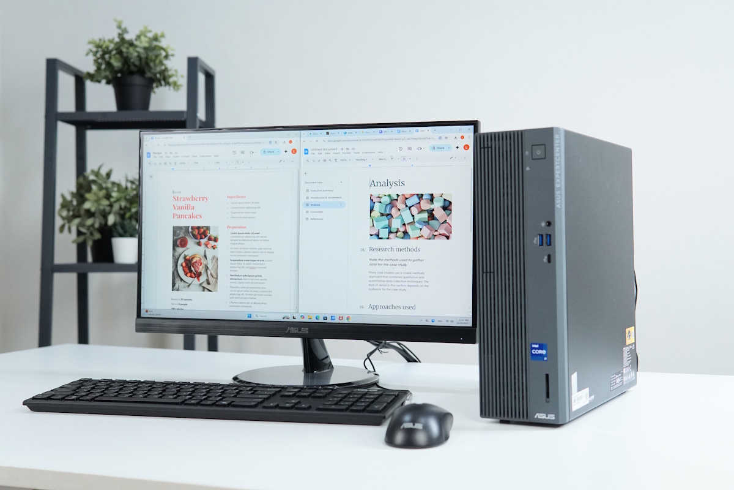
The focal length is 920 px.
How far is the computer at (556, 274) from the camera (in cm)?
108.5
